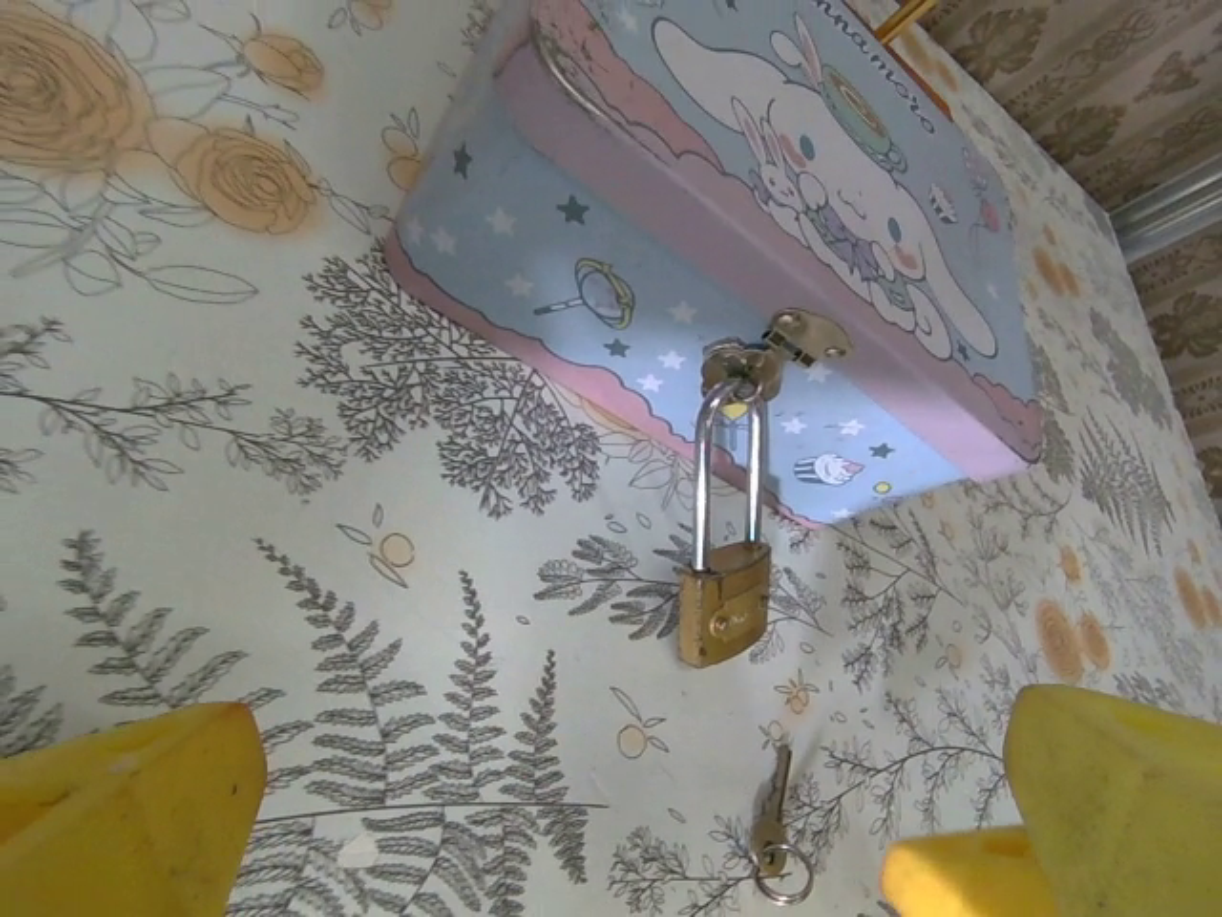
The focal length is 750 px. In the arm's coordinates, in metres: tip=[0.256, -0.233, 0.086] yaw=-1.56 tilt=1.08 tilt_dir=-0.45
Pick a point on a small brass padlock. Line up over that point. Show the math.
Small brass padlock: pixel (726, 598)
Where the gripper would land: (393, 766)
Offset right in the picture ≈ 0.073 m
Offset up in the picture ≈ 0.041 m
Picture right, in the arm's axes = (cos(yaw), sin(yaw)) = (cos(-1.56), sin(-1.56)) = (0.011, -1.000)
Picture up, in the arm's axes = (-sin(yaw), cos(yaw)) = (1.000, 0.011)
Move = offset right × picture right + offset up × picture up = 0.073 × (0.011, -1.000) + 0.041 × (1.000, 0.011) = (0.042, -0.073) m
Goal = tip + move = (0.256, -0.233) + (0.042, -0.073) = (0.298, -0.306) m
Length of the move = √(0.042² + (-0.073)²) = 0.084 m
Lined up to begin with (within 0.02 m)? 0.084 ≥ 0.02, so no
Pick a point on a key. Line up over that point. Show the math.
Key: pixel (772, 841)
Where the gripper would land: (393, 766)
Offset right in the picture ≈ 0.105 m
Offset up in the picture ≈ -0.015 m
Picture right, in the arm's axes = (cos(yaw), sin(yaw)) = (cos(-1.56), sin(-1.56)) = (0.011, -1.000)
Picture up, in the arm's axes = (-sin(yaw), cos(yaw)) = (1.000, 0.011)
Move = offset right × picture right + offset up × picture up = 0.105 × (0.011, -1.000) + (-0.015) × (1.000, 0.011) = (-0.014, -0.105) m
Goal = tip + move = (0.256, -0.233) + (-0.014, -0.105) = (0.242, -0.338) m
Length of the move = √((-0.014)² + (-0.105)²) = 0.106 m
Lined up to begin with (within 0.02 m)? 0.106 ≥ 0.02, so no
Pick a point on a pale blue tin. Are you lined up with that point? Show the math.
Pale blue tin: pixel (766, 230)
Where the gripper would land: (393, 766)
Offset right in the picture ≈ 0.033 m
Offset up in the picture ≈ 0.100 m
Picture right, in the arm's axes = (cos(yaw), sin(yaw)) = (cos(-1.56), sin(-1.56)) = (0.011, -1.000)
Picture up, in the arm's axes = (-sin(yaw), cos(yaw)) = (1.000, 0.011)
Move = offset right × picture right + offset up × picture up = 0.033 × (0.011, -1.000) + 0.100 × (1.000, 0.011) = (0.100, -0.032) m
Goal = tip + move = (0.256, -0.233) + (0.100, -0.032) = (0.356, -0.265) m
Length of the move = √(0.100² + (-0.032)²) = 0.105 m
Lined up (within 0.02 m)? 0.105 ≥ 0.02, so no
